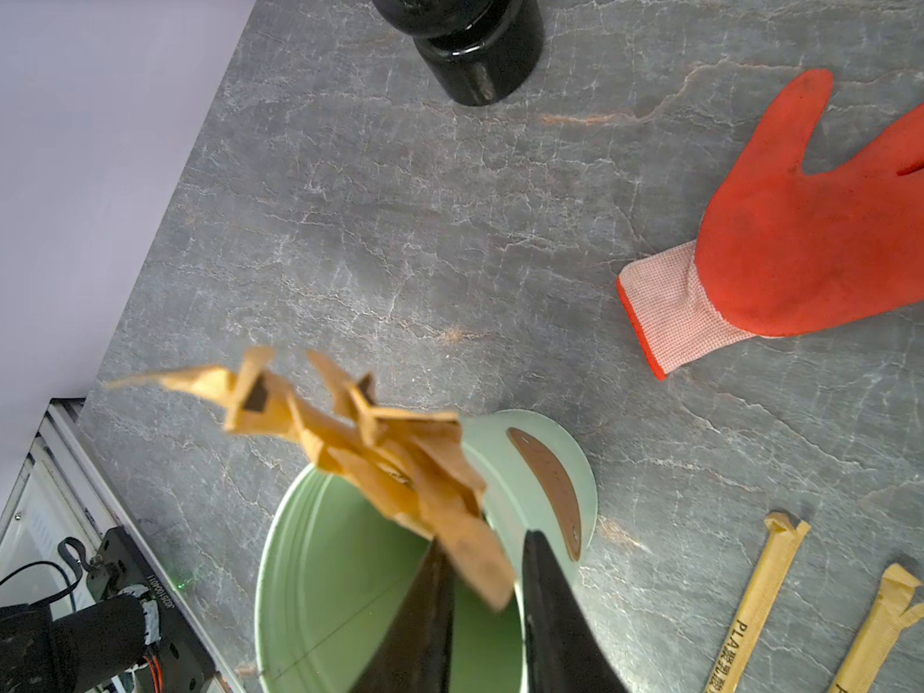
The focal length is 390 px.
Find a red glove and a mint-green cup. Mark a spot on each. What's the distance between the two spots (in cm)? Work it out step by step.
Red glove: at (811, 253), depth ~ 21.0 cm
Mint-green cup: at (341, 559), depth ~ 17.4 cm
Gap in the image plane ~ 27.6 cm
Depth gap = 21.0 - 17.4 = 3.6 cm
Distance = sqrt(gap in the image plane**2 + depth gap**2) = sqrt(27.6**2 + 3.6**2) = 27.8 cm
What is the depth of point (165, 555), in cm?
39.4
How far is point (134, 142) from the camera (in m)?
0.43
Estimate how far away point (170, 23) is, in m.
0.41
